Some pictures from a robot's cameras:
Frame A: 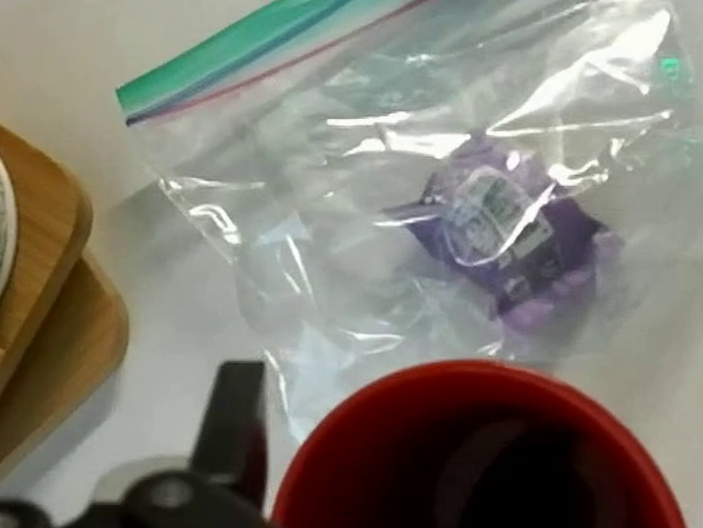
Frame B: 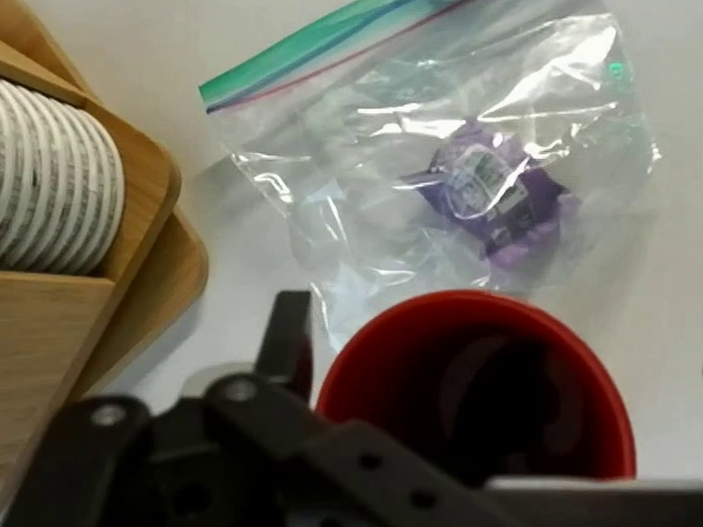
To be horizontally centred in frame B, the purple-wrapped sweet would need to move left.
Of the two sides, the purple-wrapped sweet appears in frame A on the right.
